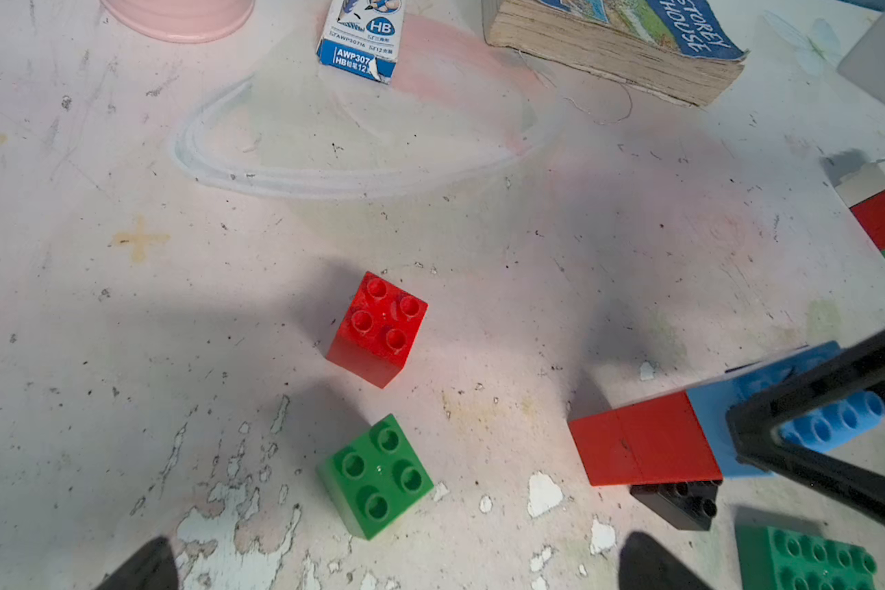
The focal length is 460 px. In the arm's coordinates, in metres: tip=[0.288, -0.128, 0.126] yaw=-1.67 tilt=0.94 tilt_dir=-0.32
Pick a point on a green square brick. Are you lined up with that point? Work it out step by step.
Green square brick: at (376, 475)
Spot straight below the gripper: (318, 524)
Error right in the picture ≈ 0.015 m
Error up in the picture ≈ 0.017 m
Picture right, in the arm's axes = (cos(yaw), sin(yaw)) = (cos(-1.67), sin(-1.67)) = (-0.099, -0.995)
Picture up, in the arm's axes = (-sin(yaw), cos(yaw)) = (0.995, -0.099)
Move = error right * picture right + error up * picture up = 0.015 * (-0.099, -0.995) + 0.017 * (0.995, -0.099) = (0.015, -0.017) m
Goal = tip + move = (0.288, -0.128) + (0.015, -0.017) = (0.303, -0.145) m
Length of the move = sqrt(0.015^2 + (-0.017)^2) = 0.023 m
Lined up (within 0.02 m)? 0.023 >= 0.02, so no
